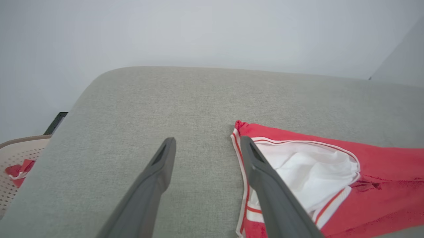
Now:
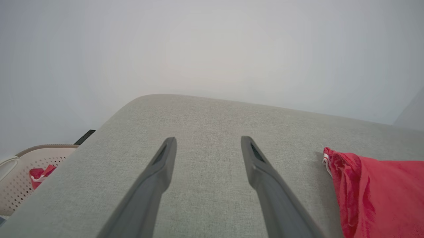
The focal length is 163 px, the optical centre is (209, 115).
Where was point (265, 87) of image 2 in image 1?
[244, 47]
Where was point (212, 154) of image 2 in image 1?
[190, 140]
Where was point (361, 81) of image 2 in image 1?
[344, 33]
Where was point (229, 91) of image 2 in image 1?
[206, 55]
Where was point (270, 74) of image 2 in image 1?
[249, 31]
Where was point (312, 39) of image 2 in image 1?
out of view
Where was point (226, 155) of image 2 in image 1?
[205, 140]
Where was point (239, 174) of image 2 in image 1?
[219, 159]
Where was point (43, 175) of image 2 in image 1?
[21, 171]
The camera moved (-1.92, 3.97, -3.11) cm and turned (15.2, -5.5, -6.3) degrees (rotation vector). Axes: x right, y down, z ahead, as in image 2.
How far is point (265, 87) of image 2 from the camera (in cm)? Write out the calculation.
In image 1: (244, 47)
Lens distortion: small
Without the rotation = (244, 47) rotated by (-15.2, 5.5, 6.3) degrees = (263, 97)
Disparity in y = 97 − 87 = 10 px
Pixels from centre = 97 − 115 = -18 px
Depth = (focal length × move down − pixels from centre × move ahead) / disparity = (163 × 3.97 − (-18) × (-3.11)) / 10 = (647.11 − 55.98) / 10 = 591.13 / 10 = 59.1 cm
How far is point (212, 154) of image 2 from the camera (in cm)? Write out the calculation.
In image 1: (190, 140)
Lens distortion: small
Without the rotation = (190, 140) rotated by (-15.2, 5.5, 6.3) degrees = (200, 185)
Disparity in y = 185 − 154 = 31 px
Pixels from centre = 185 − 115 = 70 px
Depth = (focal length × move down − pixels from centre × move ahead) / disparity = (163 × 3.97 − 70 × (-3.11)) / 31 = (647.11 − (-217.7)) / 31 = 864.81 / 31 = 27.9 cm
